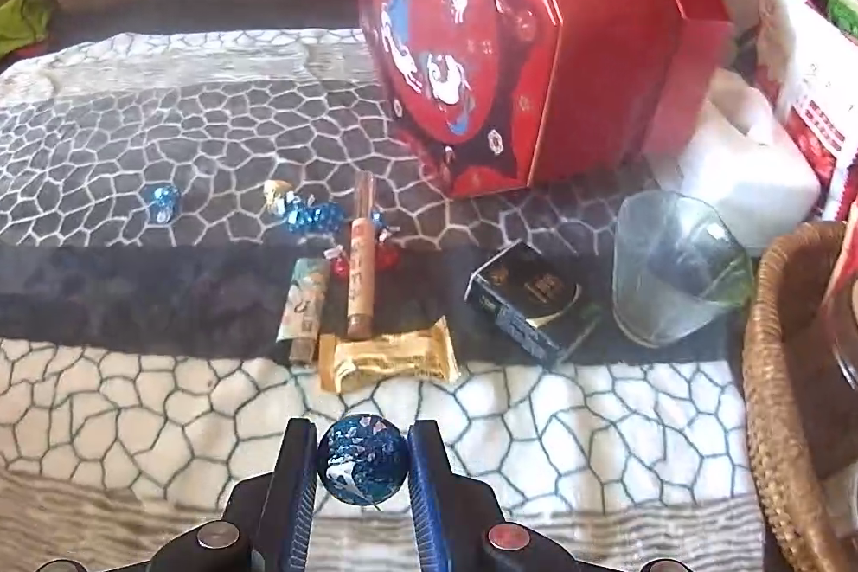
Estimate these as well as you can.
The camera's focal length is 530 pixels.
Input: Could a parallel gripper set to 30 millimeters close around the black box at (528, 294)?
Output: nope
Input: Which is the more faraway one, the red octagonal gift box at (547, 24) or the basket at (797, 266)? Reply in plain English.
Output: Comparing the basket at (797, 266) and the red octagonal gift box at (547, 24), the more distant object is the basket.
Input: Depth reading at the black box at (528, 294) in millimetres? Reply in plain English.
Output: The black box at (528, 294) sits 307 millimeters from the camera.
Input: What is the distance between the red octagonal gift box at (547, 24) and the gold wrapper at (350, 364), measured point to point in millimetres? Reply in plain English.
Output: In the real scene, the red octagonal gift box at (547, 24) and the gold wrapper at (350, 364) are separated by 210 millimeters, point to point.
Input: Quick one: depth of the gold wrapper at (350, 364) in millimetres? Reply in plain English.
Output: The distance between the lens and the gold wrapper at (350, 364) is 302 millimeters.
